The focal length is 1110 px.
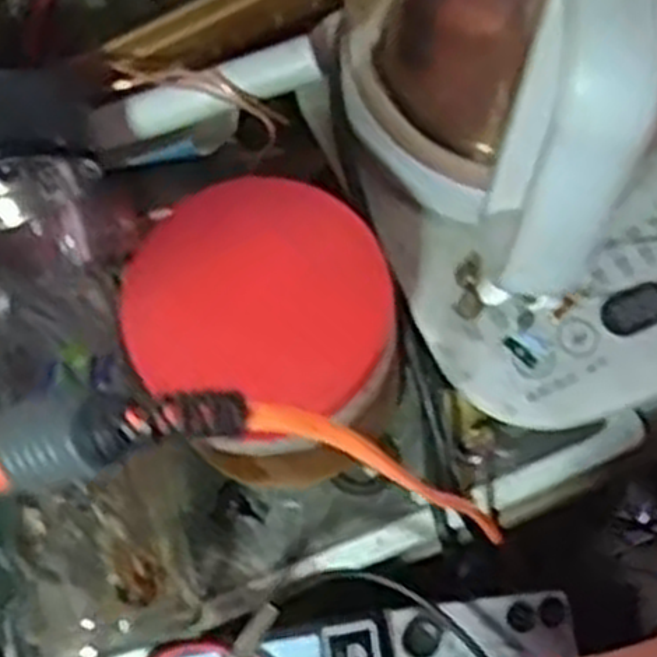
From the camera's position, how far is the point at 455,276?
447 mm

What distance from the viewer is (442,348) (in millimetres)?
440

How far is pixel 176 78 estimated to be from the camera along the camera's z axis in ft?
1.542

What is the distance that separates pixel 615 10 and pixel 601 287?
172 millimetres

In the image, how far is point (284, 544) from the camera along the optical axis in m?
0.470

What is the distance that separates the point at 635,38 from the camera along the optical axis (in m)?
0.297

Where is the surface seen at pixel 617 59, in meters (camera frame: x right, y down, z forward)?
(0.080, -0.074, 0.298)

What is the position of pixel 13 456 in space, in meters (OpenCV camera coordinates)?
(-0.066, 0.027, 0.242)

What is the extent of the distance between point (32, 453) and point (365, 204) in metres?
0.250

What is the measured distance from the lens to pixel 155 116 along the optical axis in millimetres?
482

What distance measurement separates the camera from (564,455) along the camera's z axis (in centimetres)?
46.5

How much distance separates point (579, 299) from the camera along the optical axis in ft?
1.466

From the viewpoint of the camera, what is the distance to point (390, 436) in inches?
18.83

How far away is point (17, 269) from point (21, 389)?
5.2 cm

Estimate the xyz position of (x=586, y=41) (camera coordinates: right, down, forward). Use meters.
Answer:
(0.072, -0.080, 0.301)
